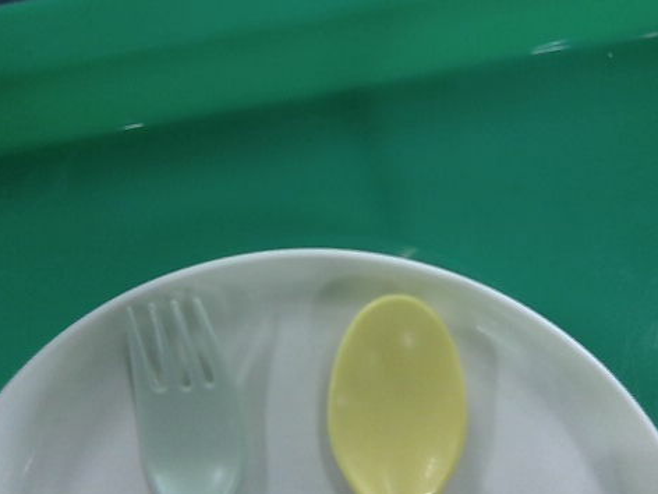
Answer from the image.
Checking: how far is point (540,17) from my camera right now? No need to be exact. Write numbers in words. Fifteen centimetres
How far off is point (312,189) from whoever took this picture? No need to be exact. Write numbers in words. Seventeen centimetres
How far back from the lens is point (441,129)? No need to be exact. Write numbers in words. Sixteen centimetres
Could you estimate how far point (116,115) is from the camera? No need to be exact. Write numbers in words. Seventeen centimetres
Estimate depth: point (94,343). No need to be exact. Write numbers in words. Sixteen centimetres
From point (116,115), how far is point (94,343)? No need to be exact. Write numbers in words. Six centimetres
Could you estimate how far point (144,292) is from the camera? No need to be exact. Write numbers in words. Fifteen centimetres
